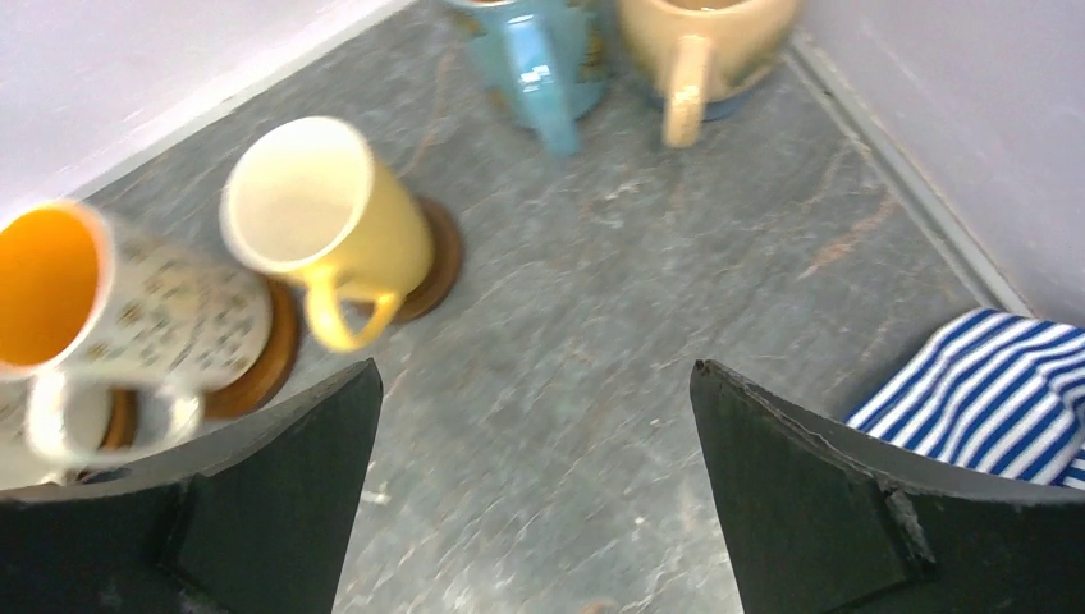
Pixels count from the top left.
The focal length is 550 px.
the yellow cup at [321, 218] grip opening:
7.7 centimetres.
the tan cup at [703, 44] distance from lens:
26.6 centimetres.
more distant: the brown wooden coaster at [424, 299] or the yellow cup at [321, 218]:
The brown wooden coaster.
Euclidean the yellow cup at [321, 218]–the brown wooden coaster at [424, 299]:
8.7 centimetres.
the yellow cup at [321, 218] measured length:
11.2 centimetres.
